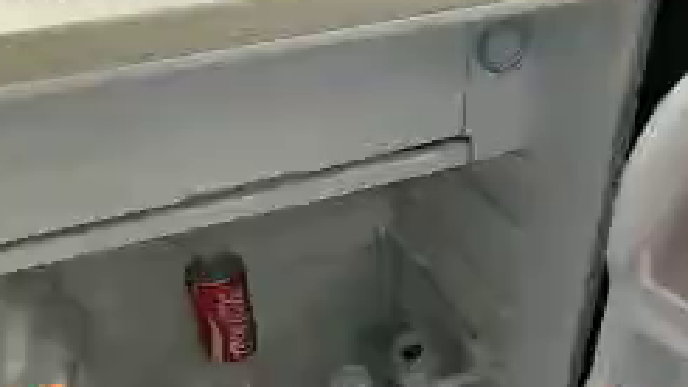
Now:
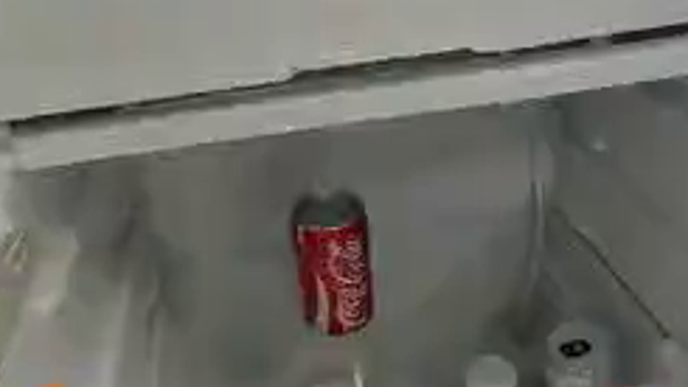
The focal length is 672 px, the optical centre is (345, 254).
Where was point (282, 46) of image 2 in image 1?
[175, 182]
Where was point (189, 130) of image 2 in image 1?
[114, 238]
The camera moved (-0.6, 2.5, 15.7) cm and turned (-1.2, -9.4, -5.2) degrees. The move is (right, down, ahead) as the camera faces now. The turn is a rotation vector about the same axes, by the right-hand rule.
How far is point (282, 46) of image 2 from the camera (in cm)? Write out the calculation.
In image 1: (175, 182)
Lens distortion: small
With the camera's turn undone = (175, 182) rotated by (1.2, 9.4, 5.2) degrees = (296, 160)
Parallax in y = 160 − 46 = 114 px
Pixels from centre = 160 − 254 = -94 px
Depth = (focal length × move down − pixels from centre × move ahead) ÷ parallax = (672 × 2.5 − (-94) × 15.7) ÷ 114 = (1680 − (-1475.8)) ÷ 114 = 3155.8 ÷ 114 = 27.7 cm
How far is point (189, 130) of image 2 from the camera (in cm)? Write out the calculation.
In image 1: (114, 238)
Lens distortion: small
With the camera's turn undone = (114, 238) rotated by (1.2, 9.4, 5.2) degrees = (234, 210)
Parallax in y = 210 − 130 = 80 px
Pixels from centre = 210 − 254 = -44 px
Depth = (focal length × move down − pixels from centre × move ahead) ÷ parallax = (672 × 2.5 − (-44) × 15.7) ÷ 80 = (1680 − (-690.8)) ÷ 80 = 2370.8 ÷ 80 = 29.6 cm
